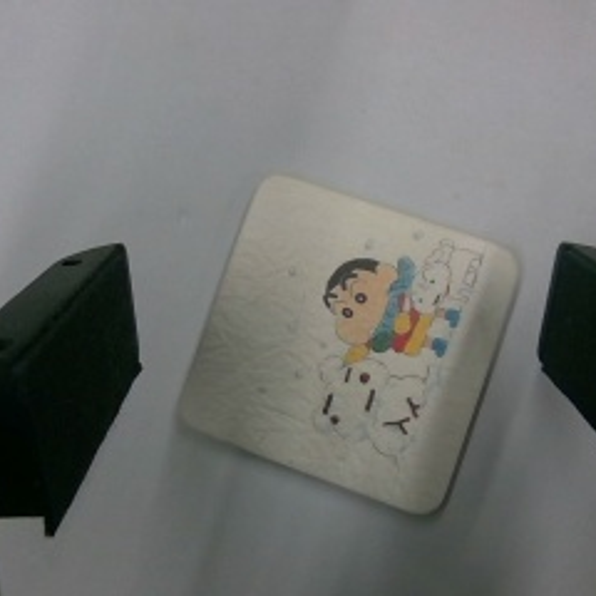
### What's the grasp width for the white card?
6.0 cm

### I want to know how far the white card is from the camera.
11.5 cm

